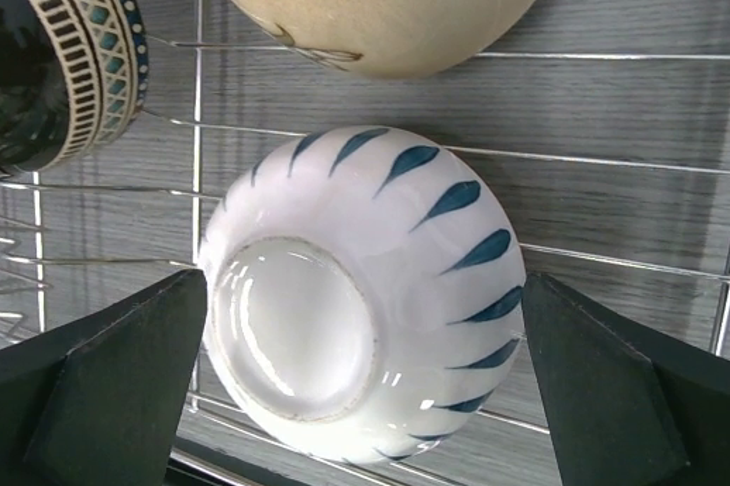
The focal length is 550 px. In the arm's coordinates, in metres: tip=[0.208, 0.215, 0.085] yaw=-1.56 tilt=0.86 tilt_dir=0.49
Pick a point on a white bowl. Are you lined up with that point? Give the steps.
White bowl: at (361, 261)
Going straight down, the gripper lands at: (363, 284)
Error right in the image ≈ -0.002 m
Error up in the image ≈ 0.006 m
Image right, in the arm's axes = (cos(yaw), sin(yaw)) = (cos(-1.56), sin(-1.56)) = (0.011, -1.000)
Image up, in the arm's axes = (-sin(yaw), cos(yaw)) = (1.000, 0.011)
Move = error right × image right + error up × image up = -0.002 × (0.011, -1.000) + 0.006 × (1.000, 0.011) = (0.006, 0.002) m
New position = tip + move = (0.208, 0.215) + (0.006, 0.002) = (0.214, 0.217) m
Distance to move = √(0.006² + 0.002²) = 0.006 m
Lined up (within 0.02 m)? 0.006 < 0.02, so yes
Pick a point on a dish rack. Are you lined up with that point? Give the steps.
Dish rack: at (620, 131)
Going straight down, the gripper lands at: (363, 284)
Error right in the image ≈ 0.056 m
Error up in the image ≈ 0.042 m
Image right, in the arm's axes = (cos(yaw), sin(yaw)) = (cos(-1.56), sin(-1.56)) = (0.011, -1.000)
Image up, in the arm's axes = (-sin(yaw), cos(yaw)) = (1.000, 0.011)
Move = error right × image right + error up × image up = 0.056 × (0.011, -1.000) + 0.042 × (1.000, 0.011) = (0.043, -0.056) m
New position = tip + move = (0.208, 0.215) + (0.043, -0.056) = (0.251, 0.159) m
Distance to move = √(0.043² + (-0.056)²) = 0.071 m
Lined up (within 0.02 m)? 0.071 ≥ 0.02, so no
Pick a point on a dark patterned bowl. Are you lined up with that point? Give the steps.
Dark patterned bowl: at (33, 42)
Going straight down, the gripper lands at: (363, 284)
Error right in the image ≈ -0.106 m
Error up in the image ≈ 0.068 m
Image right, in the arm's axes = (cos(yaw), sin(yaw)) = (cos(-1.56), sin(-1.56)) = (0.011, -1.000)
Image up, in the arm's axes = (-sin(yaw), cos(yaw)) = (1.000, 0.011)
Move = error right × image right + error up × image up = -0.106 × (0.011, -1.000) + 0.068 × (1.000, 0.011) = (0.067, 0.107) m
New position = tip + move = (0.208, 0.215) + (0.067, 0.107) = (0.275, 0.322) m
Distance to move = √(0.067² + 0.107²) = 0.126 m
Lined up (within 0.02 m)? 0.126 ≥ 0.02, so no
